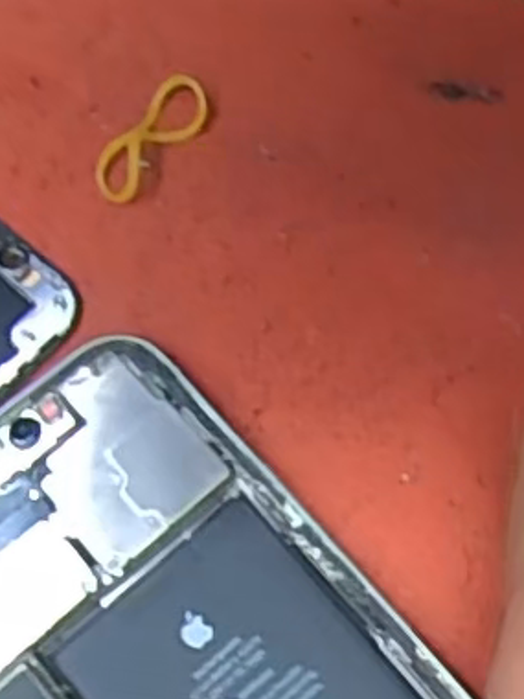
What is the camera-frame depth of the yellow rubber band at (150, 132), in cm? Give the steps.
Opposite edges: (202, 86), (99, 191)
Actual span across the view ≈ 3.1 cm
Span in the image = √((202 − 99)² + (191 − 86)²) = 147 px
Focal length ≈ 1050 px
Distance = focal length × actual span ÷ span in the image = 1050 × 3.1 ÷ 147 = 22.1 cm
